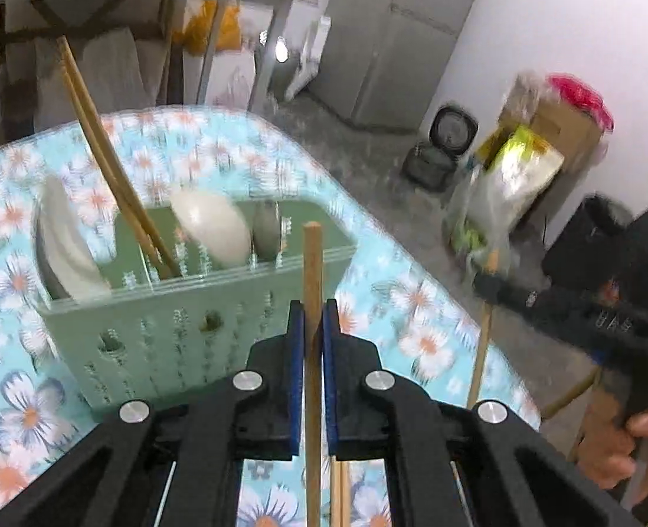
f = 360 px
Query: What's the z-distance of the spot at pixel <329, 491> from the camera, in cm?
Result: 23.7
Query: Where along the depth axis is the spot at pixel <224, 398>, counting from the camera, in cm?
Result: 7.4
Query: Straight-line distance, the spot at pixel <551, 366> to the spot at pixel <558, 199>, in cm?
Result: 100.5
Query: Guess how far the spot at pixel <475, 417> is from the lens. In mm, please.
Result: 67
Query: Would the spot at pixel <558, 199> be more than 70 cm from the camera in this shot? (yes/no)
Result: yes
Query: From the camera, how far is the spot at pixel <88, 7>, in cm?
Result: 102.3
